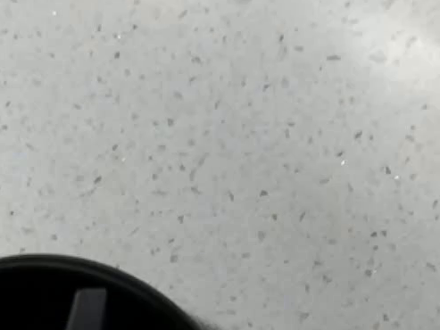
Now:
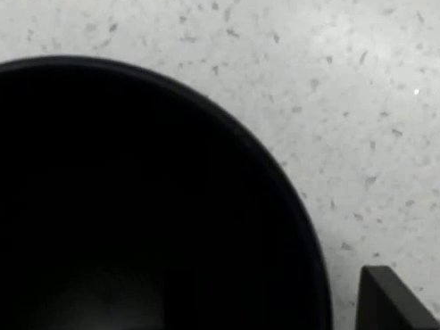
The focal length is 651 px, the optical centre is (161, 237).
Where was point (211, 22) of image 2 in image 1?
[178, 180]
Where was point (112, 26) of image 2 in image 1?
[97, 178]
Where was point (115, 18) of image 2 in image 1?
[99, 172]
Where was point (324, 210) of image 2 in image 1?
out of view
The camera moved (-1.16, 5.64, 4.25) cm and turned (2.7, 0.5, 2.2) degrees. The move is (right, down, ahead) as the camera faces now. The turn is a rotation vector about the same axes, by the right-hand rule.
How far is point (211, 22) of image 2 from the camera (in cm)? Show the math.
Match in image 1: (178, 180)
Lens distortion: small
Corrected for the turn = (178, 180) rotated by (-2.7, -0.5, -2.2) degrees = (171, 210)
Disparity in y = 210 - 22 = 188 px
Pixels from centre = 210 - 237 = -27 px
Depth = (focal length * move down - pixels from centre * move ahead) / disparity = (651 * 5.64 - (-27) * 4.25) / 188 = (3671.64 - (-114.75)) / 188 = 3786.39 / 188 = 20.1 cm
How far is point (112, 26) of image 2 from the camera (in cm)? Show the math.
Match in image 1: (97, 178)
Lens distortion: small
Corrected for the turn = (97, 178) rotated by (-2.7, -0.5, -2.2) degrees = (90, 211)
Disparity in y = 211 - 26 = 185 px
Pixels from centre = 211 - 237 = -26 px
Depth = (focal length * move down - pixels from centre * move ahead) / disparity = (651 * 5.64 - (-26) * 4.25) / 185 = (3671.64 - (-110.5)) / 185 = 3782.14 / 185 = 20.4 cm
